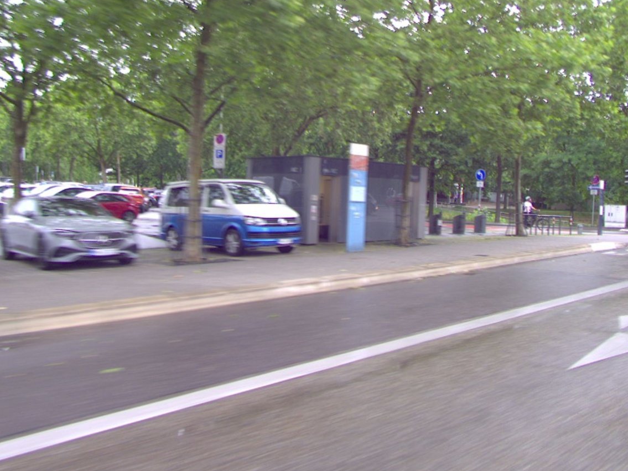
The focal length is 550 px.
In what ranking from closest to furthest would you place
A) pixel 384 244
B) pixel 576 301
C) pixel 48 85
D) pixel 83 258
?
pixel 576 301, pixel 83 258, pixel 384 244, pixel 48 85

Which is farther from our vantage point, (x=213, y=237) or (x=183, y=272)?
(x=213, y=237)

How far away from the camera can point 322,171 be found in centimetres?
1664

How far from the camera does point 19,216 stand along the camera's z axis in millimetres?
11807

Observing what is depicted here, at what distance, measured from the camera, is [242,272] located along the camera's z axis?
10.0 meters

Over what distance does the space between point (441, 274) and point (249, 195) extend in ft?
20.3

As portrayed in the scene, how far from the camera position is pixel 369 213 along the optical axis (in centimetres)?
1832

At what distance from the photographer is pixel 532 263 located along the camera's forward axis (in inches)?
576

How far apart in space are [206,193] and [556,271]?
28.1 feet

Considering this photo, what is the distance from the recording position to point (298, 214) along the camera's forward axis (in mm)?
14113

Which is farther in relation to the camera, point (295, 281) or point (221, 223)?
point (221, 223)

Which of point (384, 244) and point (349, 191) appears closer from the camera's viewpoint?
point (349, 191)

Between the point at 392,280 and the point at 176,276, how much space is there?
410cm

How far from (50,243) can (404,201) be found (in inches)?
425

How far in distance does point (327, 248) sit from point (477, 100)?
566 cm

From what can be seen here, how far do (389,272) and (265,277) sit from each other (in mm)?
2670

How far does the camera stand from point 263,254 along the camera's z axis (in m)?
13.8

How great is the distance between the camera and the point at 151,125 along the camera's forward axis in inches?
986

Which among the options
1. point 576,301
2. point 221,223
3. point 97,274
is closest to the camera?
point 576,301

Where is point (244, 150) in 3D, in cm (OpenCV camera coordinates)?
(-445, -526, 3479)

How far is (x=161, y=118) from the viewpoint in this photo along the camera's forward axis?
2293 centimetres

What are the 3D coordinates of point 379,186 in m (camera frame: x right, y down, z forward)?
(2.16, -1.60, 18.56)

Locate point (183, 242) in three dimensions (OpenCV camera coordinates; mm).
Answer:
(-2868, 150, 11919)
